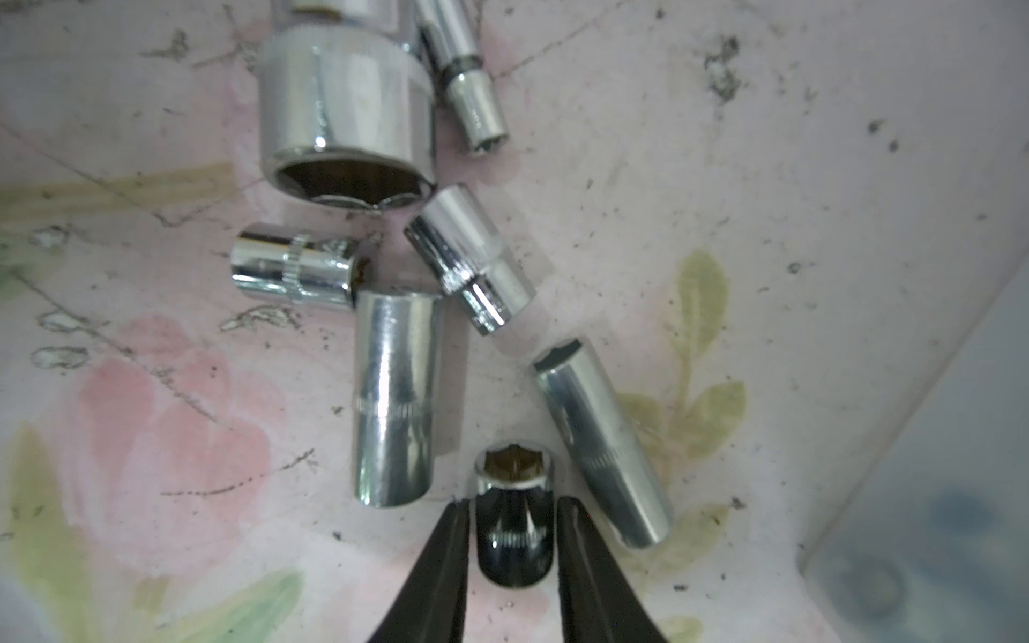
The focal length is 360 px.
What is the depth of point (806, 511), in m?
0.100
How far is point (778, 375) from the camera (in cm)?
9.5
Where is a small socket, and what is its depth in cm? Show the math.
Location: (514, 535)
Edge pixels: (475, 515), (554, 515)
Span in pixels = 554 - 475 = 79 px
Physical span ≈ 1.9 cm
Distance from the camera = focal length * physical span / span in pixels = 360 * 1.9 / 79 = 8.7 cm
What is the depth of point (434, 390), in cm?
8.5
